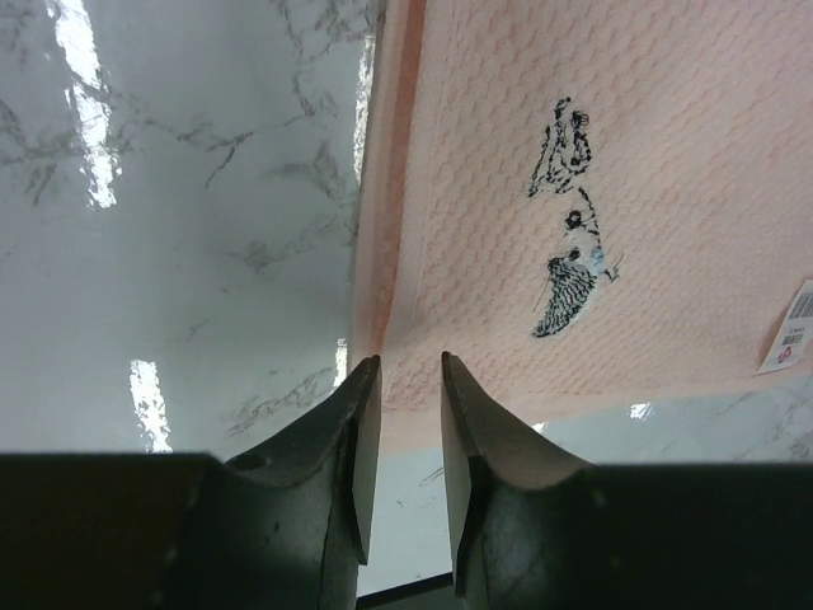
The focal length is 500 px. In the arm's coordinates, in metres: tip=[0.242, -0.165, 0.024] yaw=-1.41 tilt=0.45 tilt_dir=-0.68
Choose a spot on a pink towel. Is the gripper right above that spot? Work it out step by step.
Pink towel: pixel (534, 191)
Where the gripper would land: (395, 345)
Error right in the picture ≈ 0.042 m
Error up in the picture ≈ 0.046 m
Picture right, in the arm's axes = (cos(yaw), sin(yaw)) = (cos(-1.41), sin(-1.41)) = (0.160, -0.987)
Picture up, in the arm's axes = (-sin(yaw), cos(yaw)) = (0.987, 0.160)
Move = error right * picture right + error up * picture up = 0.042 * (0.160, -0.987) + 0.046 * (0.987, 0.160) = (0.052, -0.034) m
Target = tip + move = (0.242, -0.165) + (0.052, -0.034) = (0.294, -0.199) m
Length of the move = sqrt(0.052^2 + (-0.034)^2) = 0.062 m
Lined up (within 0.02 m)? 0.062 >= 0.02, so no
